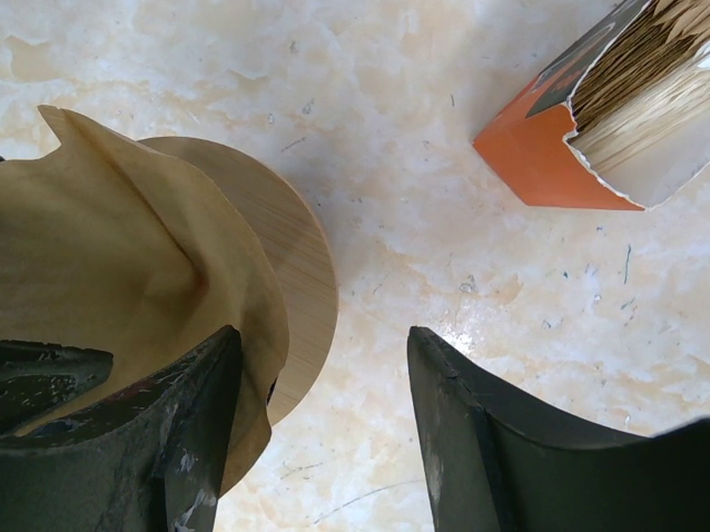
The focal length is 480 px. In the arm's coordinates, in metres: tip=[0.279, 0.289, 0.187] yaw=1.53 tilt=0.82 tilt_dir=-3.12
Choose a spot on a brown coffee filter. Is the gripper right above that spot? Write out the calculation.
Brown coffee filter: pixel (85, 247)
Going straight down, the gripper lands at: (333, 320)
Gap right in the image ≈ -0.068 m
Gap up in the image ≈ 0.026 m
Image right, in the arm's axes = (cos(yaw), sin(yaw)) = (cos(1.53), sin(1.53)) = (0.041, 0.999)
Image up, in the arm's axes = (-sin(yaw), cos(yaw)) = (-0.999, 0.041)
Move = gap right · image right + gap up · image up = -0.068 · (0.041, 0.999) + 0.026 · (-0.999, 0.041) = (-0.029, -0.067) m
Goal = tip + move = (0.279, 0.289) + (-0.029, -0.067) = (0.250, 0.222) m
Distance to move = √((-0.029)² + (-0.067)²) = 0.073 m
Lined up (within 0.02 m)? 0.073 ≥ 0.02, so no
